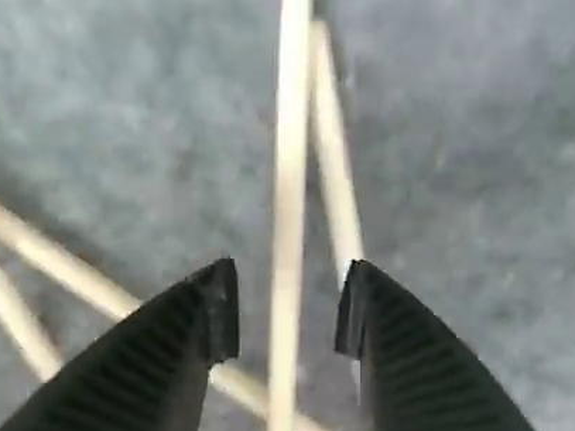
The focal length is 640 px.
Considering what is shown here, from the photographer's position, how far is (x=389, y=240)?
152 millimetres

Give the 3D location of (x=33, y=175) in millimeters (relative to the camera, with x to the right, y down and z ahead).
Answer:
(-54, -8, 135)

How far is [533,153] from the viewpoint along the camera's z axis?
14.5 cm

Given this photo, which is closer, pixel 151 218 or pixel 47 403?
pixel 47 403

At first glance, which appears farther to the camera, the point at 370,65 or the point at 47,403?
the point at 370,65

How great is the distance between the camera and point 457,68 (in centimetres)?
13.4

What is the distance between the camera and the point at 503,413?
0.090 m

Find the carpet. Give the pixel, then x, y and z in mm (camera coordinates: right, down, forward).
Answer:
[530,10], at (50, -42, 130)

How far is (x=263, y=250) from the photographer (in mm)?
149

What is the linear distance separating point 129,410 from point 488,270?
9.8cm

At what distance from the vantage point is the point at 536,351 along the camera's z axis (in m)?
0.171

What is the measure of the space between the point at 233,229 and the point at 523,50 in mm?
73

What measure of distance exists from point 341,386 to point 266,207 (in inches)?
2.21

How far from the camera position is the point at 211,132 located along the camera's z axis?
13.4cm

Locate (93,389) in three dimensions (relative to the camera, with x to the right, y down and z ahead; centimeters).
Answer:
(-2.8, 2.5, 9.3)

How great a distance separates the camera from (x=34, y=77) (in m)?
0.126

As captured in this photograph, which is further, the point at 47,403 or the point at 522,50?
the point at 522,50

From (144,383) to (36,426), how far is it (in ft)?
0.053

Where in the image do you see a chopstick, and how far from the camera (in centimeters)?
[290, 95], 13.0 centimeters
